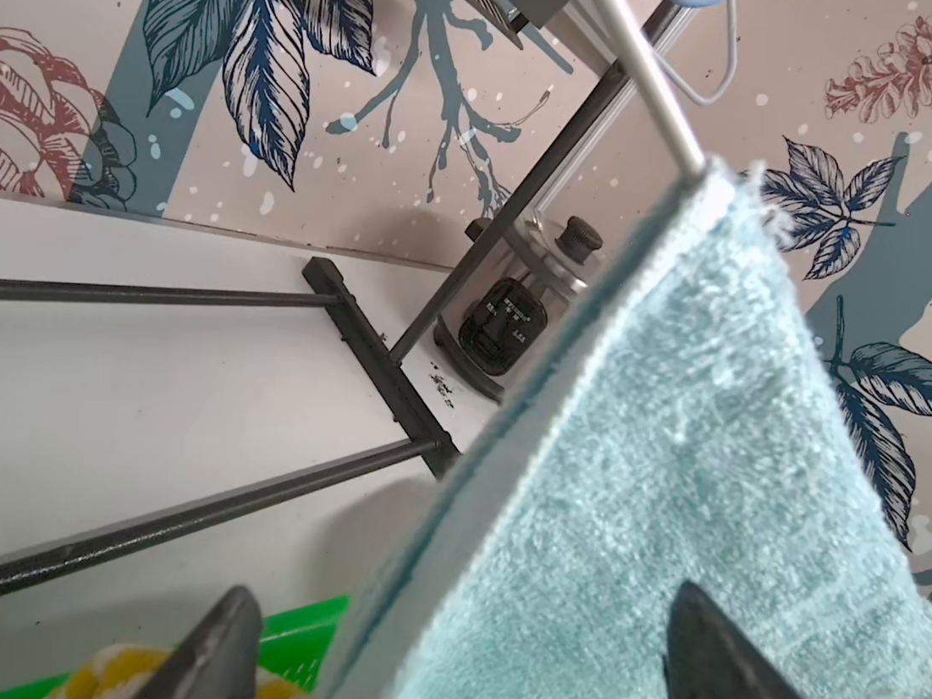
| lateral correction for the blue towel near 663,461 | Right |
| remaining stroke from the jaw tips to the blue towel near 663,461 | 2.1 centimeters |
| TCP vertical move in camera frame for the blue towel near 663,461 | Up |
